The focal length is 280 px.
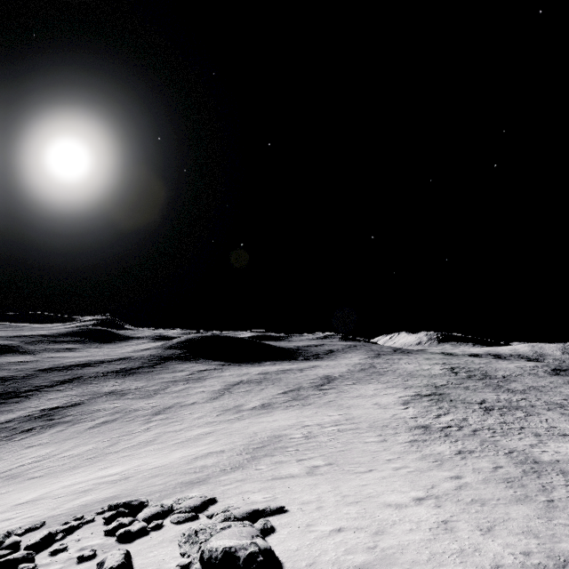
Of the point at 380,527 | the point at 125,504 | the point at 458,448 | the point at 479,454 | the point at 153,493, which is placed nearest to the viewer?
the point at 380,527

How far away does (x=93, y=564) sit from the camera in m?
8.29

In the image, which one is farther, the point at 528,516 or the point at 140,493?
the point at 140,493

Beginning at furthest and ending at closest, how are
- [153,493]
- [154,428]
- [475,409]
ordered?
[154,428]
[475,409]
[153,493]

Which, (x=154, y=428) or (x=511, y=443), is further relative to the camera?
(x=154, y=428)

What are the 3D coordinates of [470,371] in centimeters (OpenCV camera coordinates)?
(4180, 1945, 6384)

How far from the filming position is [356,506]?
10.3 metres

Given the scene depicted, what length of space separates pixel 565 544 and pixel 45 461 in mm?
39356

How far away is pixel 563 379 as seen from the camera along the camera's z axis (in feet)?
178

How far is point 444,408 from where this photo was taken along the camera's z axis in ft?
109

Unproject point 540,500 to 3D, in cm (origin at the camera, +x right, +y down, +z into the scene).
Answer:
(902, 761, 1004)

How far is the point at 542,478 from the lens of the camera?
12.2 m

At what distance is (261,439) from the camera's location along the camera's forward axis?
2442 cm

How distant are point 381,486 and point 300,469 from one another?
503 cm

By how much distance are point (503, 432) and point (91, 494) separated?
29.0 metres

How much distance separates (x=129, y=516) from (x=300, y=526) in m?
7.55

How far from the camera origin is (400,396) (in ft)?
136

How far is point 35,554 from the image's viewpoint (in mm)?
9211

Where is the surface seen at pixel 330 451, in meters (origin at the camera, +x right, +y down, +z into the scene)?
(3.05, 11.11, 18.97)

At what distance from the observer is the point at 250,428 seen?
28.9 metres

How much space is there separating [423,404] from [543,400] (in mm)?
17429

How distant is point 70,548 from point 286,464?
34.5ft

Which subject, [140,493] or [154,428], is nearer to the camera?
[140,493]
